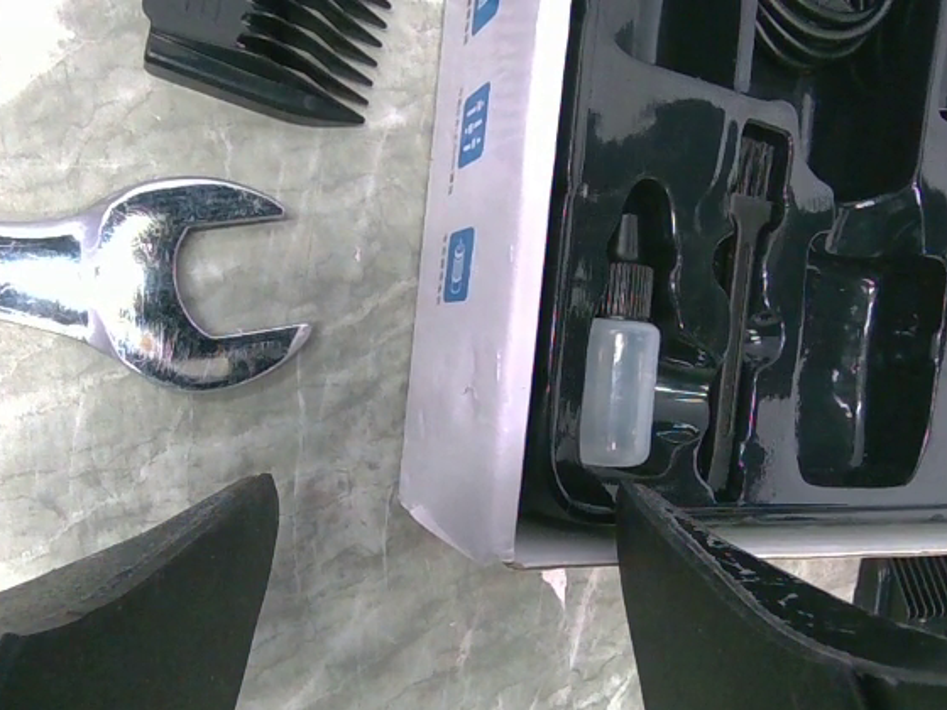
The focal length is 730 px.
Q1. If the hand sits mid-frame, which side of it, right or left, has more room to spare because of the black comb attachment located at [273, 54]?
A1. right

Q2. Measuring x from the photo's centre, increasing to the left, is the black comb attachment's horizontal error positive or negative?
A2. positive

